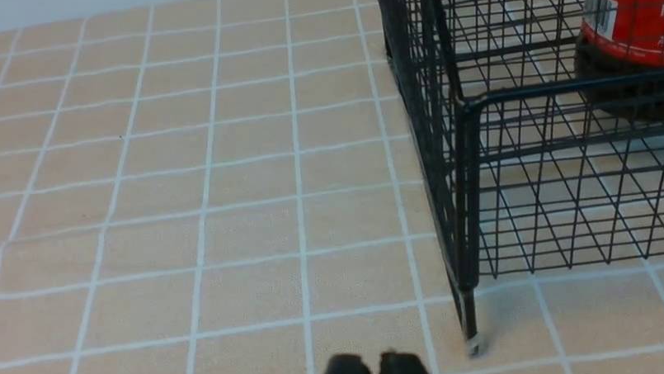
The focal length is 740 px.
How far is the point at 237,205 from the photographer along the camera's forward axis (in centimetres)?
38.1

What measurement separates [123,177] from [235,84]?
0.335 ft

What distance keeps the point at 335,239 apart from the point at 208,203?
7.5 centimetres

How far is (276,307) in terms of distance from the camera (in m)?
0.322

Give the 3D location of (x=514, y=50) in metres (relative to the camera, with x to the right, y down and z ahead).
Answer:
(0.111, -0.082, 0.453)

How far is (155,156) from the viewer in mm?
425

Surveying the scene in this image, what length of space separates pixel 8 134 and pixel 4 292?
0.145 m

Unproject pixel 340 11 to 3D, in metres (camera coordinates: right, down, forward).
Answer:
(0.006, -0.125, 0.539)

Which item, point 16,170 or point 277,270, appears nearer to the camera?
point 277,270

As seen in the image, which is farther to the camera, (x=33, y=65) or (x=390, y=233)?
(x=33, y=65)

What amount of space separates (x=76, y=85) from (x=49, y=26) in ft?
0.334

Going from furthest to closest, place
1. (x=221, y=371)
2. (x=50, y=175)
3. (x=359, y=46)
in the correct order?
(x=359, y=46) > (x=50, y=175) > (x=221, y=371)

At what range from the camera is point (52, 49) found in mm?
546

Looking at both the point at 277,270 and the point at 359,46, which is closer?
the point at 277,270

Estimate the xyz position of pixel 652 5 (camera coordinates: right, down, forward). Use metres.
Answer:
(0.132, -0.074, 0.307)

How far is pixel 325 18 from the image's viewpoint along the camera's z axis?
1.748 feet

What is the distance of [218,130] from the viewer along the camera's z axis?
1.438 feet

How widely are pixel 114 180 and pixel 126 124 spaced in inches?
2.22

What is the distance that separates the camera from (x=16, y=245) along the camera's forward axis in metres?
0.377

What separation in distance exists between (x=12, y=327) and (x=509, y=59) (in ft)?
1.010

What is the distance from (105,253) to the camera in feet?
1.196

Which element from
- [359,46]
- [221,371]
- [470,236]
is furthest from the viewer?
[359,46]

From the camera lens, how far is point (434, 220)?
35.2cm
